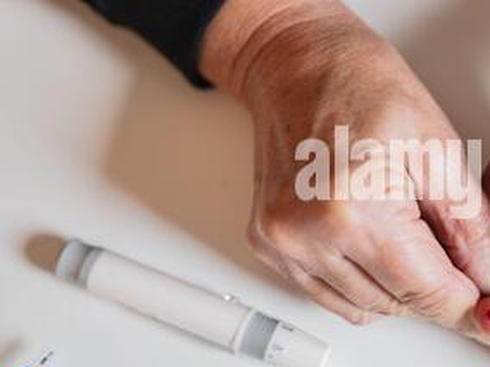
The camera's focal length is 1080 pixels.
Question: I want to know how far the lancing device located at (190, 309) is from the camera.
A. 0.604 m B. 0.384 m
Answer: B

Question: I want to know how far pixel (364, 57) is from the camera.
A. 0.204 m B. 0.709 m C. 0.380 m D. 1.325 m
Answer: C

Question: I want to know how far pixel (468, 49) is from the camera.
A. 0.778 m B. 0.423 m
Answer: B

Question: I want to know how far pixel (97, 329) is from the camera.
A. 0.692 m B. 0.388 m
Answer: B

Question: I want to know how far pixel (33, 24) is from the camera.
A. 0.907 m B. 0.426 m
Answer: B

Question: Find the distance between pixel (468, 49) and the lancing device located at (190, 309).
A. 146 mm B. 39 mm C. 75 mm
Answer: A

